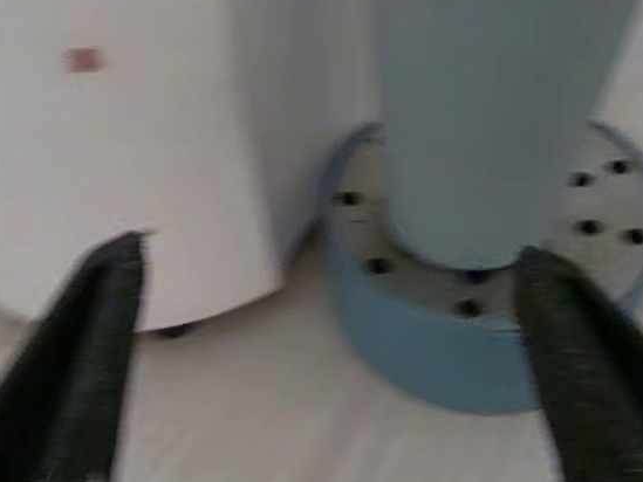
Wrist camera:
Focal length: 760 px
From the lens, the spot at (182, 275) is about 0.28 meters away.
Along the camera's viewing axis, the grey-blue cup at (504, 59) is 0.20 meters out.
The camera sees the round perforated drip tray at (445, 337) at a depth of 0.26 meters.
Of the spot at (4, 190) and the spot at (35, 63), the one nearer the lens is the spot at (35, 63).
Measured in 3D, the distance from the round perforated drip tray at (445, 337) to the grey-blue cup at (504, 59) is 0.10 meters.
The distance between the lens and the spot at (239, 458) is 0.27 meters.
